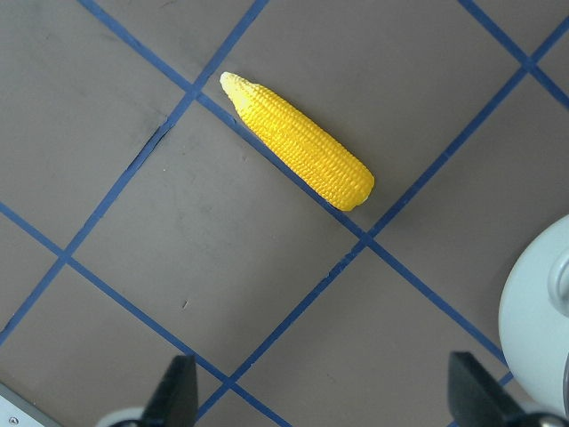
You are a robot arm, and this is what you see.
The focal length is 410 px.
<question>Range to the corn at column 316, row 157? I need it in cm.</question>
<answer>The depth is 39 centimetres.</answer>
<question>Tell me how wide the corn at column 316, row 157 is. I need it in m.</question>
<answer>Looks like 0.05 metres.</answer>
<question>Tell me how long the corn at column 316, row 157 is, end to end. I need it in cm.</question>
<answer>Looks like 18 centimetres.</answer>
